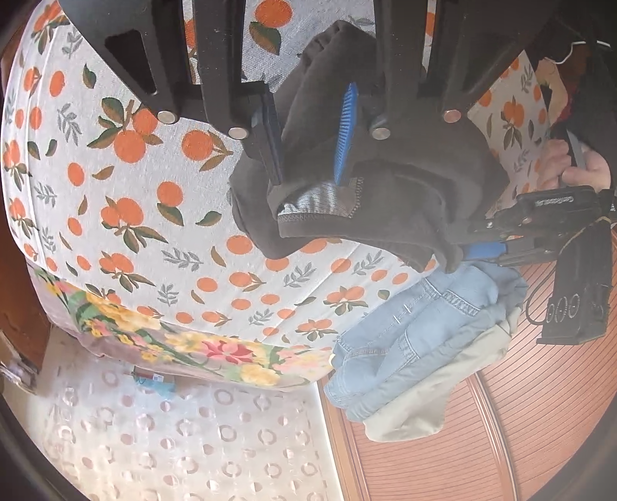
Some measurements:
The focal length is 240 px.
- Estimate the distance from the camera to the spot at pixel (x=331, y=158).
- 11.8 centimetres, roughly.
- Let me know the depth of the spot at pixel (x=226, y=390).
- I'd say 151.6 centimetres.
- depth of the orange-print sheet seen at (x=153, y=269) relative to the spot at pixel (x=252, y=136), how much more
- 11.0 centimetres behind.
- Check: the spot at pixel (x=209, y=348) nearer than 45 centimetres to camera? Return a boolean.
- false
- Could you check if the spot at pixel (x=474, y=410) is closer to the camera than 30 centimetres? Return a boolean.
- false
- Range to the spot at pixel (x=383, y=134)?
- Somewhere near 7.6 centimetres.
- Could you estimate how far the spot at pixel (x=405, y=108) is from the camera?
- Estimated at 6.2 centimetres.
